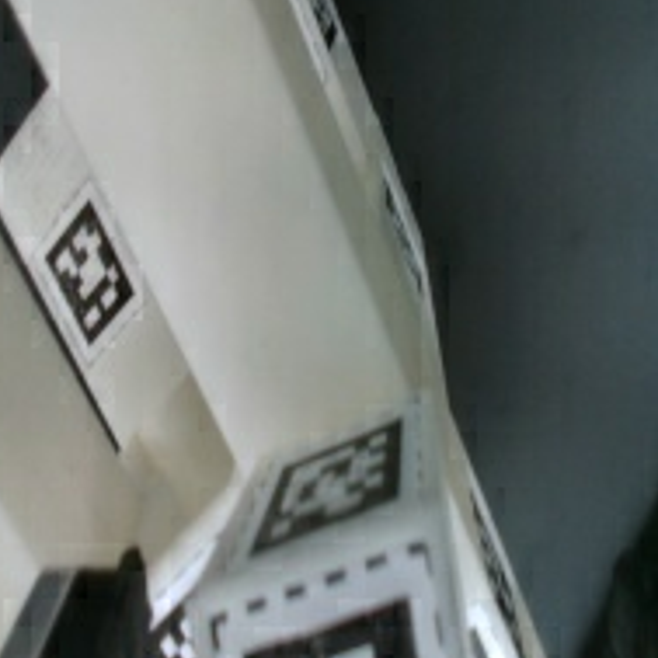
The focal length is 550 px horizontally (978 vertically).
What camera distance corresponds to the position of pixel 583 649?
0.741 ft

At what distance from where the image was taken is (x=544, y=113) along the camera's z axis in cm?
18.1

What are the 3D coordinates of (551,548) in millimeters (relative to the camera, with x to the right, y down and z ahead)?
(88, 49, 216)

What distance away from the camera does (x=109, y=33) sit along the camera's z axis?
0.092 m

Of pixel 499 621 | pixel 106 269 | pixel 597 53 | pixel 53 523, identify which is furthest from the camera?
pixel 106 269

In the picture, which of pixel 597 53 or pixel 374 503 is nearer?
pixel 374 503

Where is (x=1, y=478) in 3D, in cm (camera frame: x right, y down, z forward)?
(-7.2, 1.9, 12.4)

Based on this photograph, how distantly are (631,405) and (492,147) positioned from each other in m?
0.077

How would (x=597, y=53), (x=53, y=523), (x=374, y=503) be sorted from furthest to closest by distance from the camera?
(x=597, y=53) > (x=53, y=523) > (x=374, y=503)

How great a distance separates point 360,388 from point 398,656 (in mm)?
37

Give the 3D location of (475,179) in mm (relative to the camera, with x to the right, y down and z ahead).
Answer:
(50, -29, 187)

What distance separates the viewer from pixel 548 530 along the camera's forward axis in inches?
8.43

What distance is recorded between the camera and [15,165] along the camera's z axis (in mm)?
195

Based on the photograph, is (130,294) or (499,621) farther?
(130,294)

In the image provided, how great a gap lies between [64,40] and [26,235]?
12.5 centimetres

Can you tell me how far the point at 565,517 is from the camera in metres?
0.212

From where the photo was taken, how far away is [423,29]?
0.588 feet

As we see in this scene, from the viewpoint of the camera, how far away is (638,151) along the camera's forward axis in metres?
0.182

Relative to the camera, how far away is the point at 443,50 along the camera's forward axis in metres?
0.180

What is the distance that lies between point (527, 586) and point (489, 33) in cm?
12.4

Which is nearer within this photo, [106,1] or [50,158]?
[106,1]

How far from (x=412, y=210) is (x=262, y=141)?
10.5 centimetres
